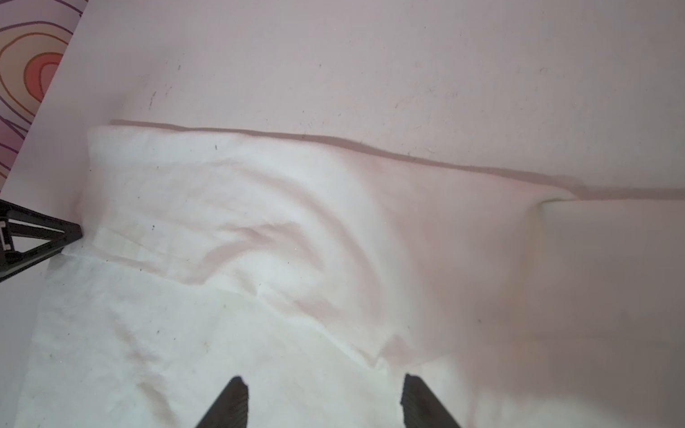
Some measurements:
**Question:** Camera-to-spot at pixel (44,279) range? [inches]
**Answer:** Approximately 13.1 inches

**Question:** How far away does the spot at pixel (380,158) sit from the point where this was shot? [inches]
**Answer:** Approximately 8.2 inches

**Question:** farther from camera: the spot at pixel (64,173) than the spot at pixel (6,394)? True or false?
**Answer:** True

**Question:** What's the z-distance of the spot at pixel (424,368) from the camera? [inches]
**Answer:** Approximately 6.6 inches

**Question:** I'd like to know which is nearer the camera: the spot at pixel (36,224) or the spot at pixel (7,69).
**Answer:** The spot at pixel (36,224)

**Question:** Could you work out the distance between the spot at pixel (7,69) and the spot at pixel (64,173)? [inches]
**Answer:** Approximately 10.5 inches

